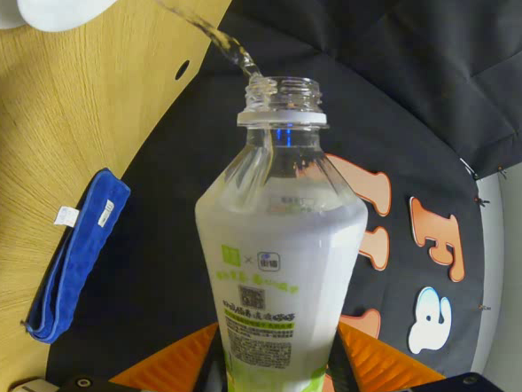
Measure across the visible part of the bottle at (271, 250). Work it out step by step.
True size ≈ 5.0 cm
Opposite edges: (199, 232), (351, 271)
Size in pixels = √((351 − 199)² + (271 − 232)²) = 157 px
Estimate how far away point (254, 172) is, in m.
0.086
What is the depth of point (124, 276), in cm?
44.6
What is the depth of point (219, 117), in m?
0.614
